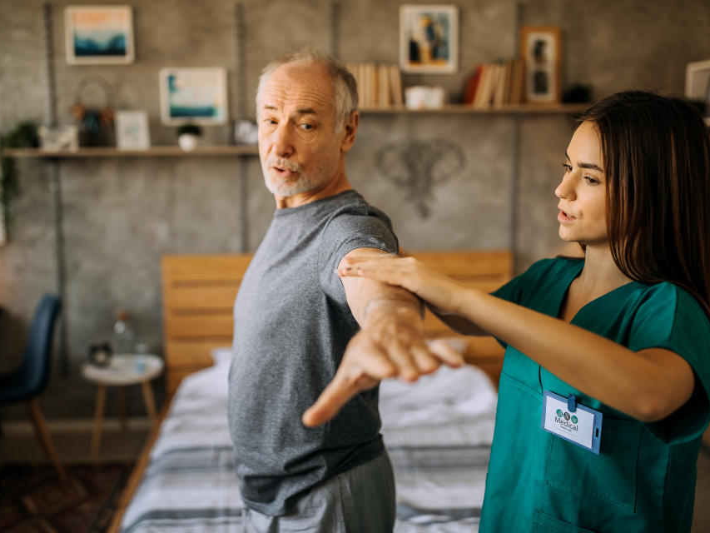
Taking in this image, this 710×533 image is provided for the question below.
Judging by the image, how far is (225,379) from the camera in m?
3.14

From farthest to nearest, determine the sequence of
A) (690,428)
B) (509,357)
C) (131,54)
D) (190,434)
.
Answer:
(131,54) → (190,434) → (509,357) → (690,428)

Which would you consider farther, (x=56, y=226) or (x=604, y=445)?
(x=56, y=226)

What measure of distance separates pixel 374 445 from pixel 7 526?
232cm

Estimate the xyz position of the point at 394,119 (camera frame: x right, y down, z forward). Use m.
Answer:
(0.24, -0.88, 3.65)

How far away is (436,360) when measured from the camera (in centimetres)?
63

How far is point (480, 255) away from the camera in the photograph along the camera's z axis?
373cm

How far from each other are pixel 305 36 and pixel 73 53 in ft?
4.39

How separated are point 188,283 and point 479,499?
2184 mm

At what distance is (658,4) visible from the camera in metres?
3.70

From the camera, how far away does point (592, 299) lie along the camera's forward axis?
3.33ft

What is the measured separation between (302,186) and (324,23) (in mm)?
2655

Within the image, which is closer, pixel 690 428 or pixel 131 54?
pixel 690 428

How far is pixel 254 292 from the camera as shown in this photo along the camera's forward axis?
3.89ft

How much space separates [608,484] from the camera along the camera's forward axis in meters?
0.94

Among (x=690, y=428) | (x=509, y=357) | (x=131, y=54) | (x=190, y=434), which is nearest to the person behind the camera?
(x=690, y=428)

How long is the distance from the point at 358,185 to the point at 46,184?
1858mm

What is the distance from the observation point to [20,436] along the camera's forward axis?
12.0 feet

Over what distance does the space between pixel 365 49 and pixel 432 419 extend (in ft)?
7.03

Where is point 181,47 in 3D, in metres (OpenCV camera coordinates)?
(-1.01, -1.28, 3.50)

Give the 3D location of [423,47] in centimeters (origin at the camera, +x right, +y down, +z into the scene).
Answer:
(40, -129, 358)

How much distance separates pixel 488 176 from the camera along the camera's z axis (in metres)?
3.75

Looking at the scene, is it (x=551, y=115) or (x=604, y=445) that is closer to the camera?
(x=604, y=445)
